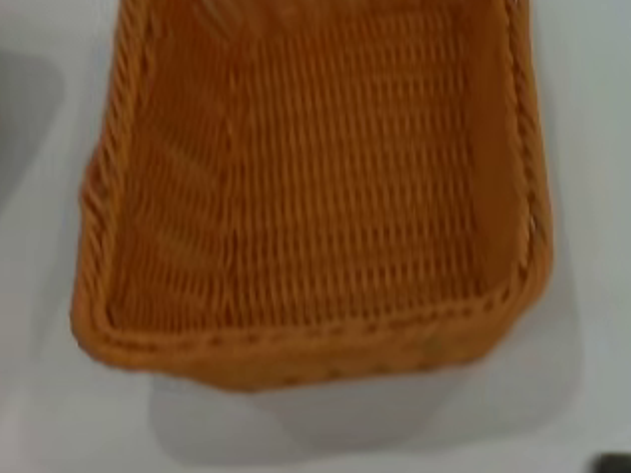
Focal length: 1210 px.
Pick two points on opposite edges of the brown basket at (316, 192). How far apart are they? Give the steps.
True size ≈ 19.2 cm
Edges: (103, 135), (535, 95)
Size in pixels = √((535 - 103)² + (135 - 95)²) = 434 px
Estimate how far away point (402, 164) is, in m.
0.61
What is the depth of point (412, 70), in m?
0.64
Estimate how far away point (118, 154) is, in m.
0.53
